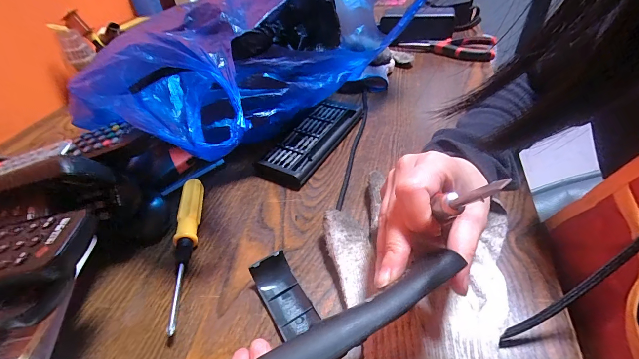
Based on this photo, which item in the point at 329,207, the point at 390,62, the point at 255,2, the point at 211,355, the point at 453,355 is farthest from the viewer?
the point at 390,62

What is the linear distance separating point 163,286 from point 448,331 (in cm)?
22.0

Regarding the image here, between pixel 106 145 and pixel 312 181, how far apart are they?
186 millimetres

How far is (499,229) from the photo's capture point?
0.251 m

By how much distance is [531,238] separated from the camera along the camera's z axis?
25.8 centimetres

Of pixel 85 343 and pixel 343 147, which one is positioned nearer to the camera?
pixel 85 343

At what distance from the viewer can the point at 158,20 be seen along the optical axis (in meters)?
0.408

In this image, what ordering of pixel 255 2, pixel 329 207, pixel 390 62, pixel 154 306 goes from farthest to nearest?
pixel 390 62 → pixel 255 2 → pixel 329 207 → pixel 154 306

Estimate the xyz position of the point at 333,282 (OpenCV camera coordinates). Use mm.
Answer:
(11, 83, 246)

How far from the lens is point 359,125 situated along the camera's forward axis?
39.9cm

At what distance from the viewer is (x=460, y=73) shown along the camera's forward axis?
1.568 feet

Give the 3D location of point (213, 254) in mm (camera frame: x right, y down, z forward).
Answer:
(-95, 67, 275)

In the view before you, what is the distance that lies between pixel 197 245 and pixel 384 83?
1.110ft

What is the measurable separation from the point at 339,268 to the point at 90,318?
0.197 m

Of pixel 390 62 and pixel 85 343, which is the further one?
pixel 390 62

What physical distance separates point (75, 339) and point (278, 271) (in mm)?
155

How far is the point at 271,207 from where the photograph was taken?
31.0cm

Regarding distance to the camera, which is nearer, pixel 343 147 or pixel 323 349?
pixel 323 349

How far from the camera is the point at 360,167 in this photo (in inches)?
13.52

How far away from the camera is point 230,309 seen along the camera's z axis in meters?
0.237

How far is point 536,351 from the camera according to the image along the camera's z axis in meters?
0.198

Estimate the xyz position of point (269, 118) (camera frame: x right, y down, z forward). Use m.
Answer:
(-0.052, -0.063, 0.318)

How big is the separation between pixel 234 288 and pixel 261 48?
1.044ft
